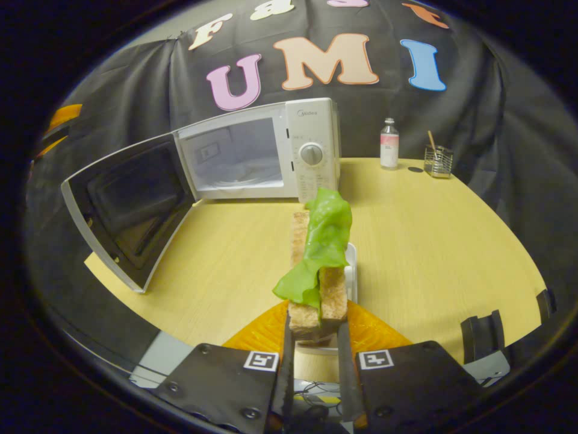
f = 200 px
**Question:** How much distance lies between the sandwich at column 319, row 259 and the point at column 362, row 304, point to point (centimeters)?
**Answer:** 15.3 cm or so.

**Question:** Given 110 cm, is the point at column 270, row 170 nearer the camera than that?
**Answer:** yes

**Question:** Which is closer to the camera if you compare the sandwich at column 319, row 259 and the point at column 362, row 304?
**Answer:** the sandwich at column 319, row 259

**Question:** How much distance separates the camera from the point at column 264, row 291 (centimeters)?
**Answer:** Roughly 25.3 cm from the viewpoint.

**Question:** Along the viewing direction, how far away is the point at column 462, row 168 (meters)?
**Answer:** 0.504 m.

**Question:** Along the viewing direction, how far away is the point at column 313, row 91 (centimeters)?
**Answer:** It's roughly 53.6 cm from the lens.

